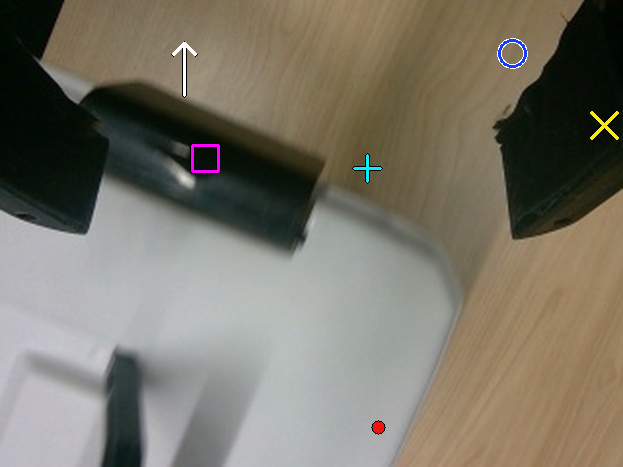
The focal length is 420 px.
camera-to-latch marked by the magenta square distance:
11 cm
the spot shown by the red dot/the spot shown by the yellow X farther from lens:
the spot shown by the red dot
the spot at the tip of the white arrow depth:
26 cm
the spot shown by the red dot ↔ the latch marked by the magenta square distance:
9 cm
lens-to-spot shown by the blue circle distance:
25 cm
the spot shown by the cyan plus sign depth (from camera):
26 cm
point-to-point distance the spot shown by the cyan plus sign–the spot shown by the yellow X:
21 cm
